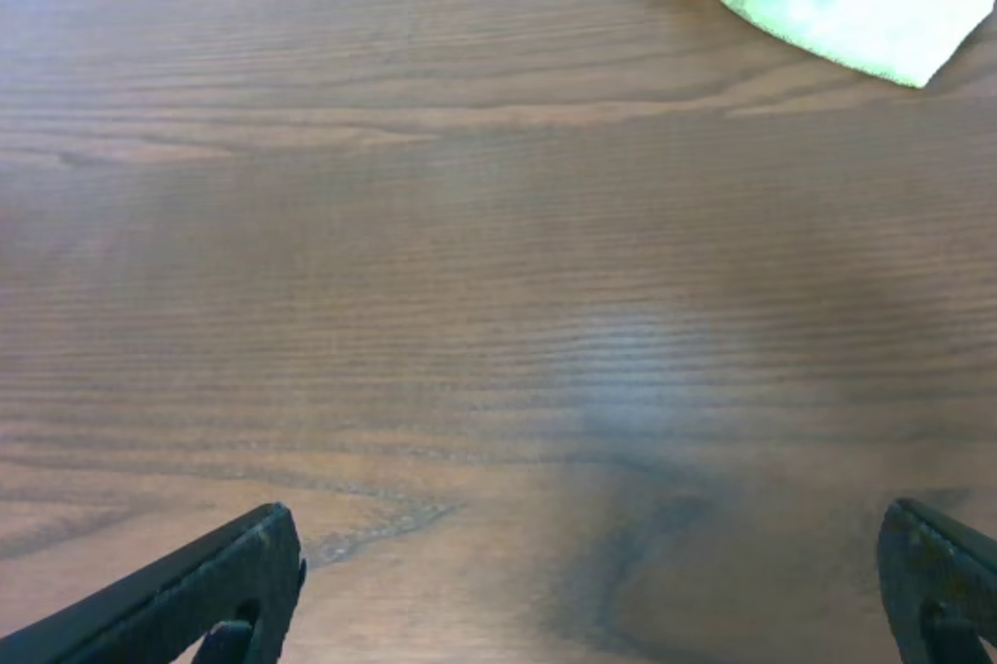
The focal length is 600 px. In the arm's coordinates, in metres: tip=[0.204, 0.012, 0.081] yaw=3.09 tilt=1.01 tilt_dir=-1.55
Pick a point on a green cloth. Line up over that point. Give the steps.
Green cloth: at (890, 37)
Going straight down, the gripper lands at: (614, 627)
Error right in the image ≈ 0.140 m
Error up in the image ≈ 0.256 m
Image right, in the arm's axes = (cos(yaw), sin(yaw)) = (cos(3.09), sin(3.09)) = (-0.999, 0.052)
Image up, in the arm's axes = (-sin(yaw), cos(yaw)) = (-0.052, -0.999)
Move = error right * image right + error up * image up = 0.140 * (-0.999, 0.052) + 0.256 * (-0.052, -0.999) = (-0.153, -0.248) m
Target = tip + move = (0.204, 0.012) + (-0.153, -0.248) = (0.051, -0.236) m
Distance to move = sqrt((-0.153)^2 + (-0.248)^2) = 0.291 m
Lined up before moving (within 0.02 m)? 0.291 >= 0.02, so no
